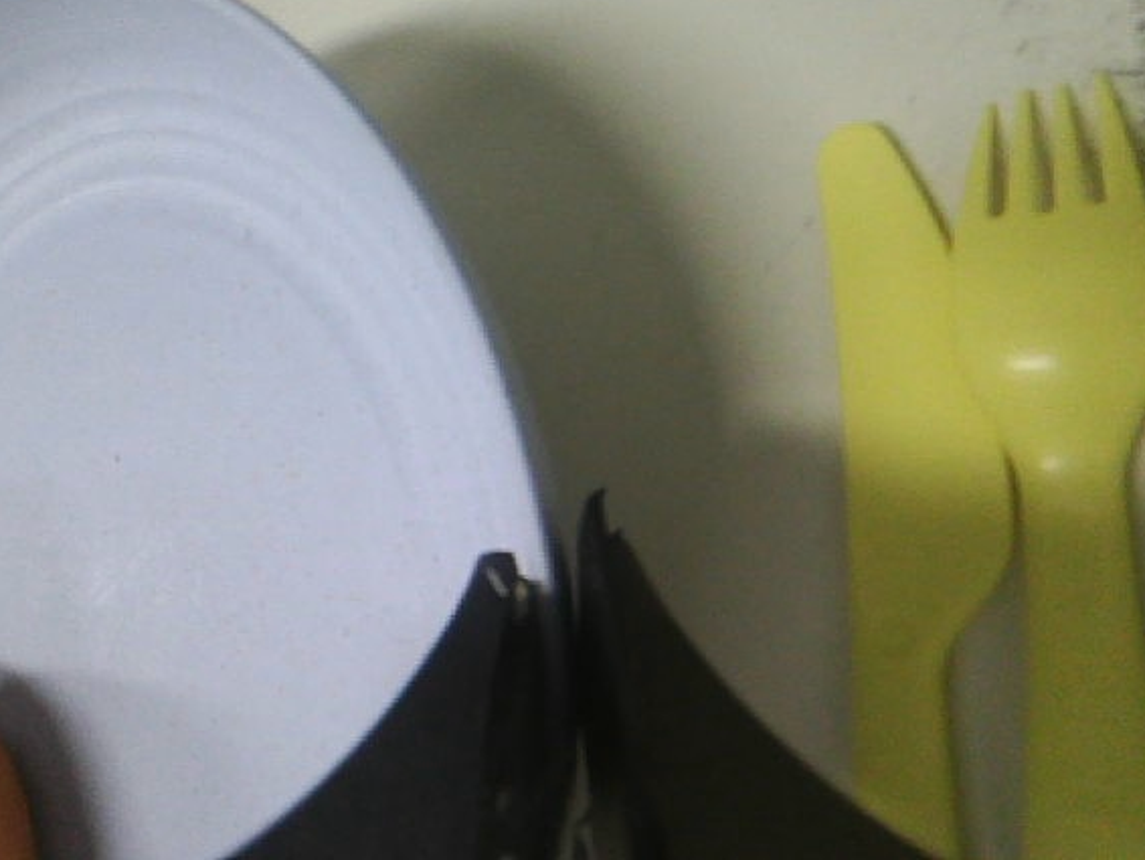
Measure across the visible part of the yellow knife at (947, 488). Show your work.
Physical span ≈ 2.1 cm
Opposite edges: (845, 495), (1007, 485)
Apparent span = √((1007 − 845)² + (495 − 485)²) = 162 px
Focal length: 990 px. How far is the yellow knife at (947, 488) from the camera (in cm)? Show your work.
Depth = focal length × physical span ÷ apparent span = 990 × 2.1 ÷ 162 = 12.8 cm
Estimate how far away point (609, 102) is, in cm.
18.8
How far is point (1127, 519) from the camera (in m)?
0.123
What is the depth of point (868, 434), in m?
0.144
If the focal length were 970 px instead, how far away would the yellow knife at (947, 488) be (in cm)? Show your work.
Depth = focal length × physical span ÷ apparent span = 970 × 2.1 ÷ 162 = 12.6 cm
